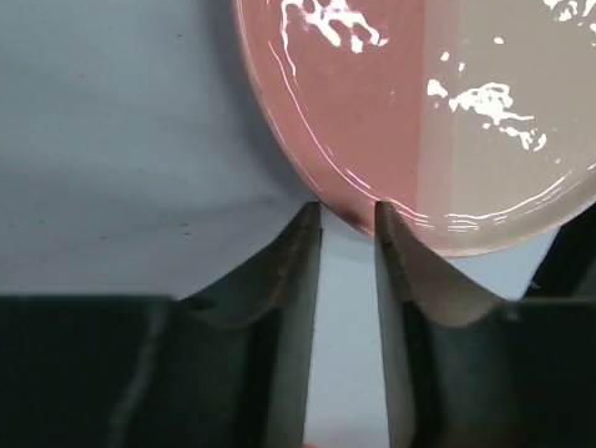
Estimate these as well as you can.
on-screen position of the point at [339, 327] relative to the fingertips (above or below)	below
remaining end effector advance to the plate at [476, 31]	5 centimetres
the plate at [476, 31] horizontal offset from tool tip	right: 4 centimetres
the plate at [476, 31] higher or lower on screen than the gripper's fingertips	higher
